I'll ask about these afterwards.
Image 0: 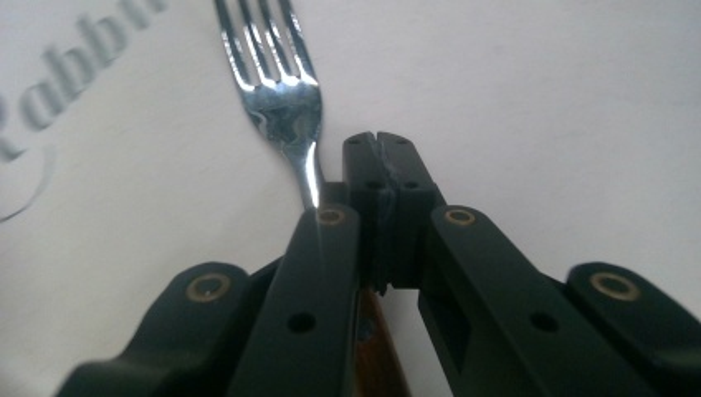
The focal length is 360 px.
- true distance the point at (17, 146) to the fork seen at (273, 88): 0.074 meters
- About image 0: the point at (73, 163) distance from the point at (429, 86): 0.110 meters
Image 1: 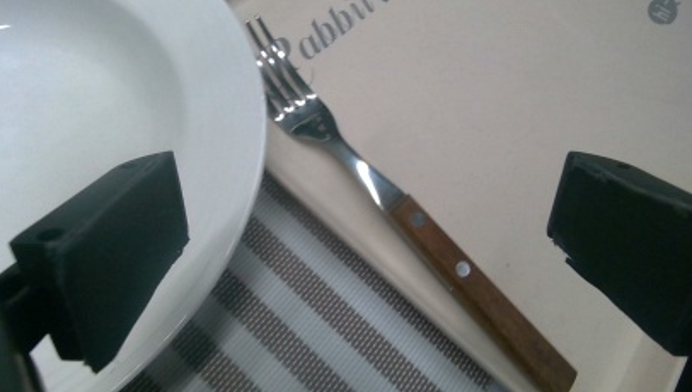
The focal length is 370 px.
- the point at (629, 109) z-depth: 0.206 meters
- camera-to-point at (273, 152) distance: 0.164 meters
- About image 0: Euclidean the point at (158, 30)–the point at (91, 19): 0.020 meters
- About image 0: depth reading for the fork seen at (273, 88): 0.113 meters
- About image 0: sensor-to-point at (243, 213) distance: 0.106 meters
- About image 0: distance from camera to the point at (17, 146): 0.102 meters
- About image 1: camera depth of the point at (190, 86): 0.145 meters
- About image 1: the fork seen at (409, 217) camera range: 0.154 meters
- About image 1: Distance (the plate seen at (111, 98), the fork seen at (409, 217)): 0.136 meters
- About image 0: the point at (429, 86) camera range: 0.118 meters
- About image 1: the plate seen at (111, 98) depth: 0.157 meters
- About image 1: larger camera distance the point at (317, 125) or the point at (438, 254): the point at (317, 125)
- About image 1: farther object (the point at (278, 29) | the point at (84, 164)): the point at (278, 29)
